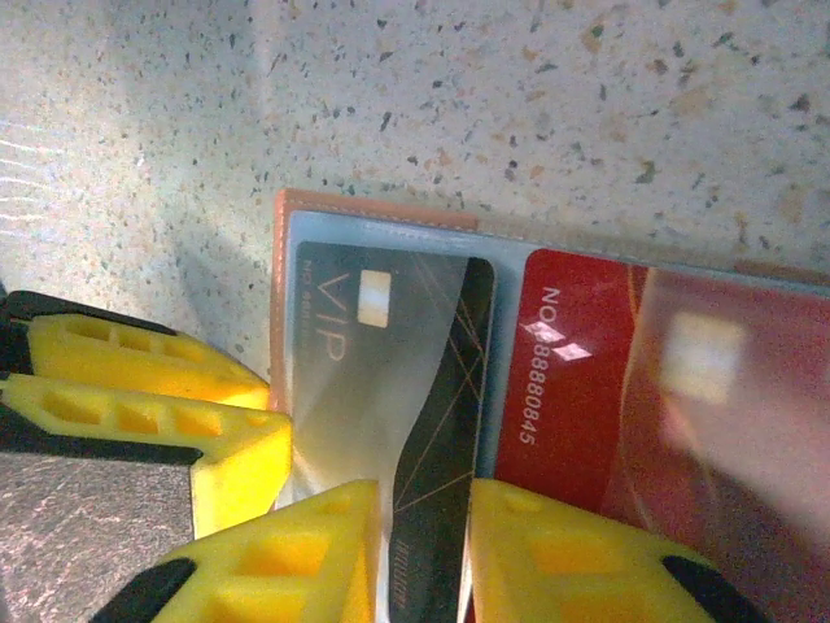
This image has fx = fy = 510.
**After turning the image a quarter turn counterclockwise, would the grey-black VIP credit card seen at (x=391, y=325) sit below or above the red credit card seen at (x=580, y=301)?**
below

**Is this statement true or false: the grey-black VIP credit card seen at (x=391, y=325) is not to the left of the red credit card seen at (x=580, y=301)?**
false

